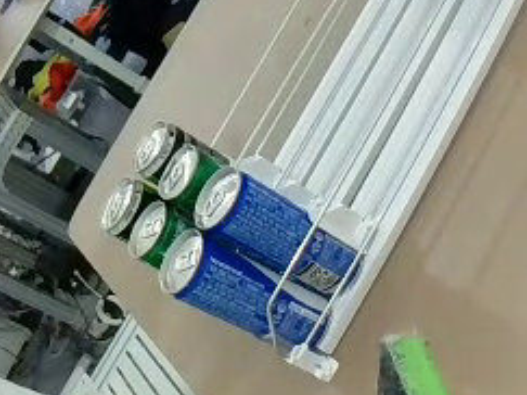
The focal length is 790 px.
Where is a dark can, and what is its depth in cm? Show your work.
Position in the image: (161, 224)
Edges: (134, 258), (176, 210)
Span in pixels = sqrt((176 - 134)^2 + (258 - 210)^2) = 64 px
True span: about 5.3 cm
Depth = focal length * true span / span in pixels = 790 * 5.3 / 64 = 65.4 cm
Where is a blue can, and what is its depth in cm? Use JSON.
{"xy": [239, 209], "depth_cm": 56.0}
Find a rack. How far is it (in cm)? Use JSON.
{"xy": [354, 131], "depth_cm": 71.8}
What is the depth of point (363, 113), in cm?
72.6
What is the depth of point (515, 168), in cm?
54.5
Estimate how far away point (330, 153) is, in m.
0.736
